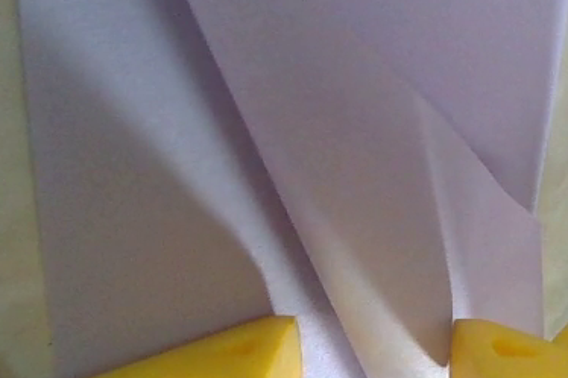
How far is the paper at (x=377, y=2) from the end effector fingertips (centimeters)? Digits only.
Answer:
5.4
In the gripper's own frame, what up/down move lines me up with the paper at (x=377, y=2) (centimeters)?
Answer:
4.9 up
